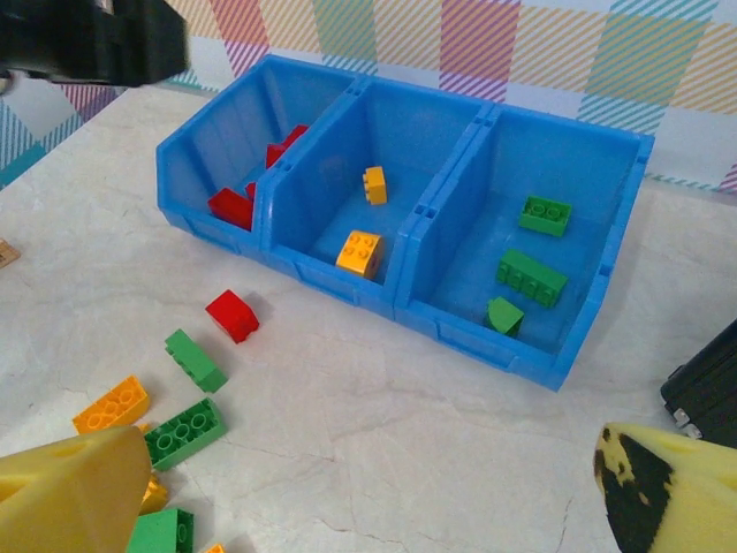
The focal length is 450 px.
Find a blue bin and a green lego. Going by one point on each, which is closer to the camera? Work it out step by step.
Blue bin: at (584, 166), depth ≈ 45.6 cm
Green lego: at (188, 432), depth ≈ 39.1 cm
Compare the depths: 39.1 < 45.6
Answer: green lego
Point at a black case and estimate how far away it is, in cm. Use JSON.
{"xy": [699, 392], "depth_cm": 32.4}
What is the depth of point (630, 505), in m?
0.082
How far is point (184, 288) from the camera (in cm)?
51.2
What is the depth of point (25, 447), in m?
0.420
